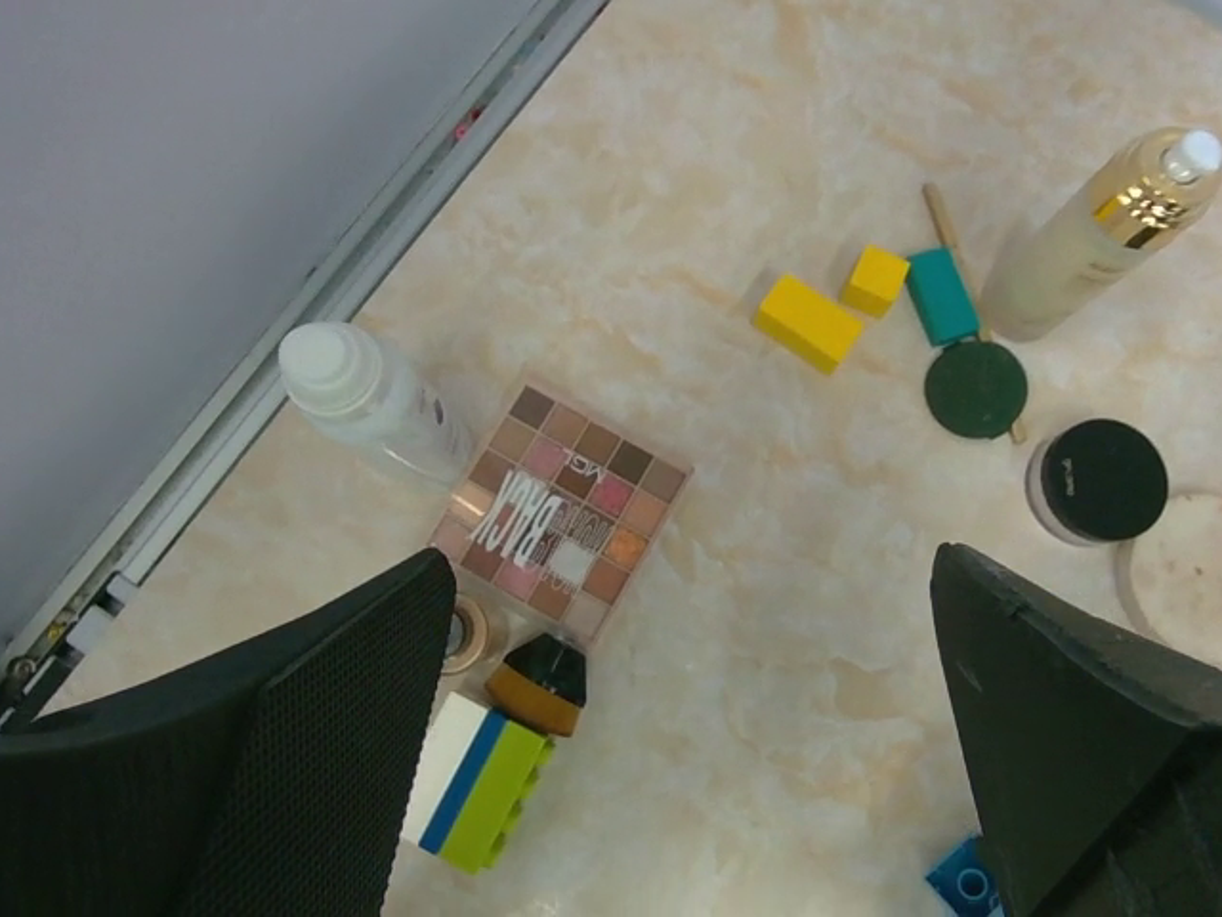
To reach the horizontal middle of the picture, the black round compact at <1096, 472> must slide left.
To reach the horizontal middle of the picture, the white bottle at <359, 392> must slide right.
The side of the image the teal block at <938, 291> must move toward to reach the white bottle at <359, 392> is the left.
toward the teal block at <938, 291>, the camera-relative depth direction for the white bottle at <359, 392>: farther
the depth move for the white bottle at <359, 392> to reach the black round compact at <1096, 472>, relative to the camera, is farther
